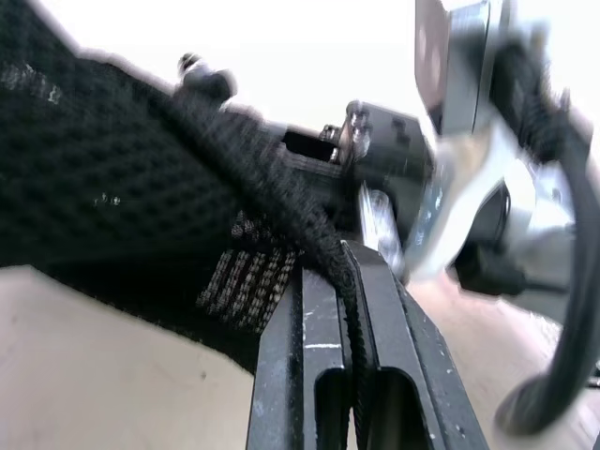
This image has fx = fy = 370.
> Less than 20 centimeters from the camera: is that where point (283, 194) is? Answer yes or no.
Yes.
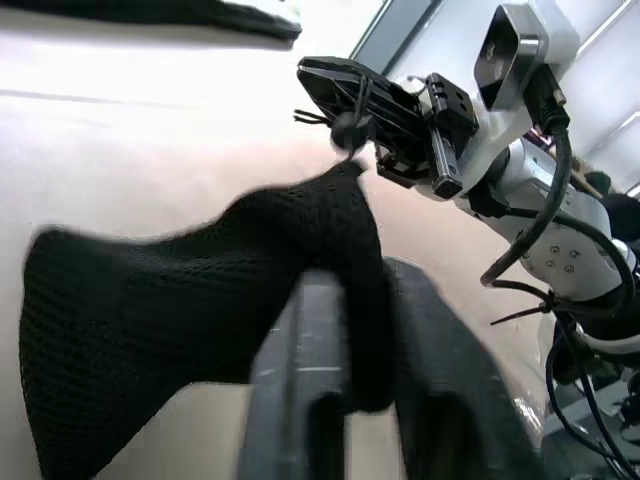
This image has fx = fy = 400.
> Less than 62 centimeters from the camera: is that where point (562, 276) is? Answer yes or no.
Yes.
